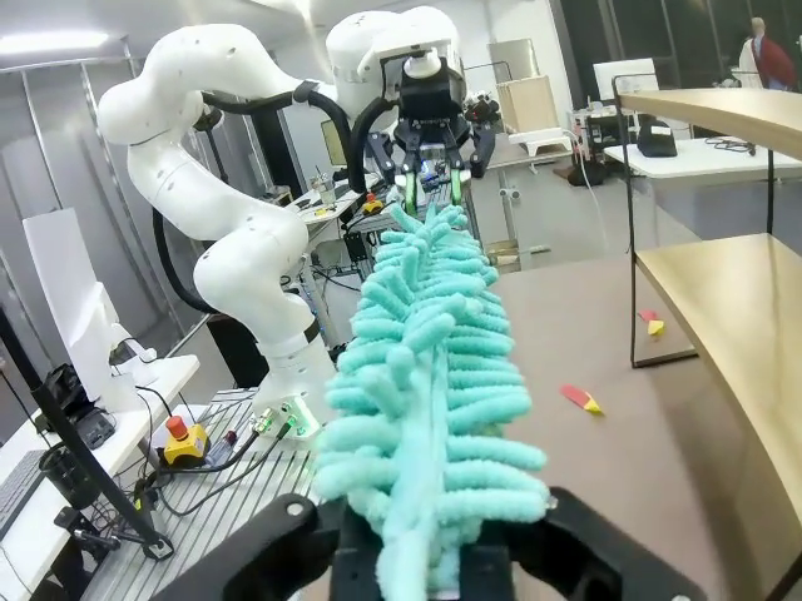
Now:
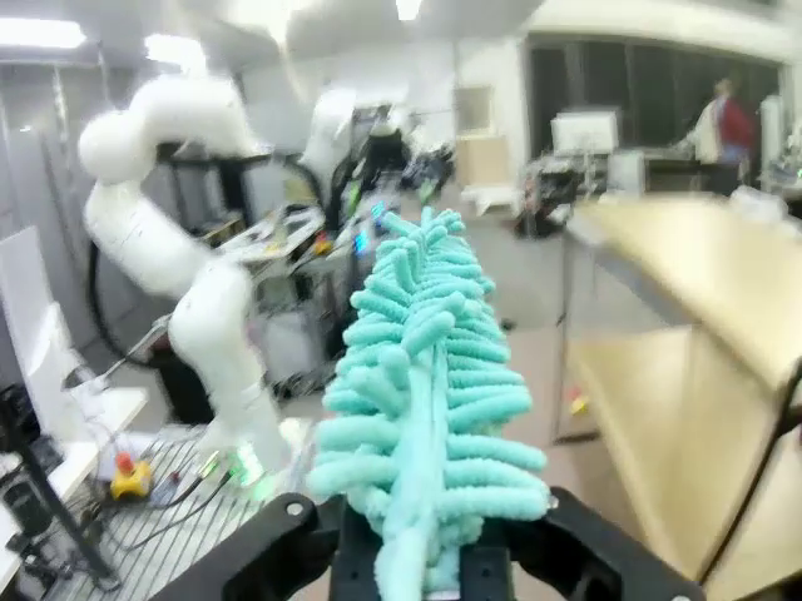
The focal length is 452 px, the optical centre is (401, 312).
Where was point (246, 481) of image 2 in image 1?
[305, 433]
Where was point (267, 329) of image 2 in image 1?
[326, 292]
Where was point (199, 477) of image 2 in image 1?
[255, 434]
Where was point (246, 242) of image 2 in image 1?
[297, 208]
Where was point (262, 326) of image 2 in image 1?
[321, 289]
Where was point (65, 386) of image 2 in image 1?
[114, 358]
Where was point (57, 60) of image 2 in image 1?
[83, 58]
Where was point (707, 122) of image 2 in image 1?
[748, 58]
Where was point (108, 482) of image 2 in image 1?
[161, 448]
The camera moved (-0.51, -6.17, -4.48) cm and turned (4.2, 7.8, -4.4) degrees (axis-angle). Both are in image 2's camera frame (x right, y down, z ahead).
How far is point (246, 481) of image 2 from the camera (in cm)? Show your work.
In image 1: (305, 433)
Lens distortion: too large to triangulate
Estimated depth: about 79.9 cm
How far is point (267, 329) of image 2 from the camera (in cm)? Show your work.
In image 1: (326, 292)
Lens distortion: small
Corrected for the turn = (326, 292) rotated by (-4.2, -7.8, 4.4) degrees = (262, 317)
Disparity in y = 317 - 329 = -12 px
Pixels from centre = 317 - 312 = 5 px
Depth = (focal length * move down - pixels from centre * move ahead) / disparity = (452 * (-6.17) - 5 * (-4.48)) / (-12) = (-2788.84 - (-22.4)) / (-12) = -2766.44 / (-12) = 230.5 cm
